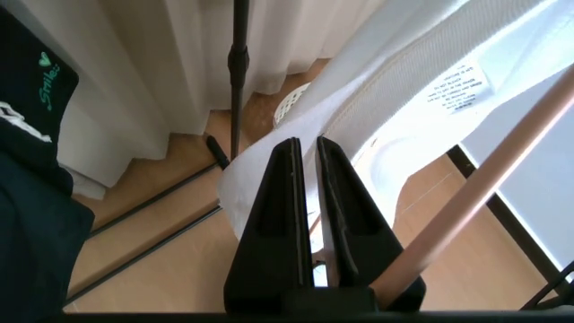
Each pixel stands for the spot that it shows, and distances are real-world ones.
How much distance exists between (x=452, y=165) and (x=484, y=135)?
0.219m

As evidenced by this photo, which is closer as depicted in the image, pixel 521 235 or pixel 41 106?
pixel 41 106

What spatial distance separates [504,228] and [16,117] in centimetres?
167.5

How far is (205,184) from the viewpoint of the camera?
1190 millimetres

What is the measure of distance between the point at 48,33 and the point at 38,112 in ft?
0.564

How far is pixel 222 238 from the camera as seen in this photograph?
44.50 inches

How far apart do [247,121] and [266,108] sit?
0.114 metres

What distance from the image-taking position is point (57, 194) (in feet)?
1.473

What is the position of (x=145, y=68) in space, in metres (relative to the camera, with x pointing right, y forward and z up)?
(-0.368, 0.771, 0.246)

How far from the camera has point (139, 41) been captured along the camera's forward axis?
671mm

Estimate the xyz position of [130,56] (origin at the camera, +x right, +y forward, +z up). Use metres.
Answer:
(-0.382, 0.720, 0.259)

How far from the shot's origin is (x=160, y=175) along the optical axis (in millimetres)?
1177

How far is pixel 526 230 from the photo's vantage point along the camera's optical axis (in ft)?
4.065

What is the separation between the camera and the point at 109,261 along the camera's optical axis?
1.049m

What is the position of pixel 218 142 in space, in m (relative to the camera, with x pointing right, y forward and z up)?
(-0.280, 1.248, 0.080)

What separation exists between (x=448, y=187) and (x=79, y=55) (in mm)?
1439

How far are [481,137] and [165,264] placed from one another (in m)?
1.379

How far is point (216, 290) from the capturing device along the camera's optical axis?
1.058 m

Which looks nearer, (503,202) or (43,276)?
(43,276)

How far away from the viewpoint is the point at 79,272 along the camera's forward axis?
3.348 ft
